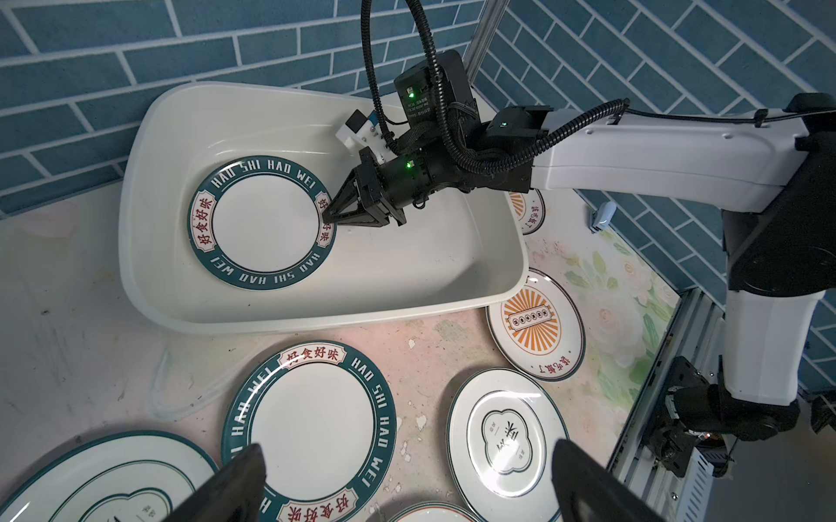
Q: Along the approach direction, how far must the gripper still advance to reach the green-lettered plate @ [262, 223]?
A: 33.7 cm
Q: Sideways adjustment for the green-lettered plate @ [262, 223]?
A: left: 19.3 cm
